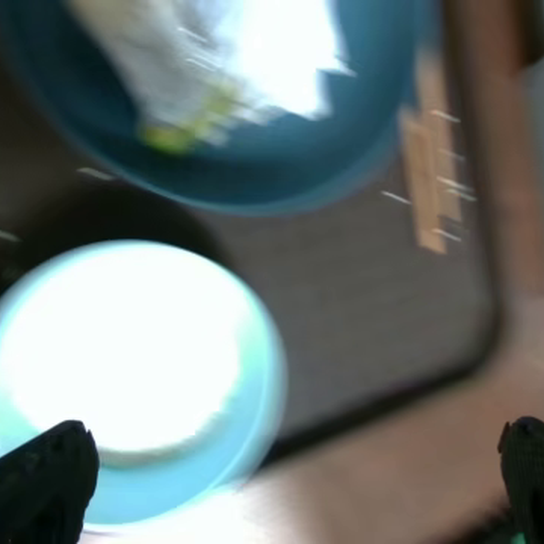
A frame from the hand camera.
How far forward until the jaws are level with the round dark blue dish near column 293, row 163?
179 mm
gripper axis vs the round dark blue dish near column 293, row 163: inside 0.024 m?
yes
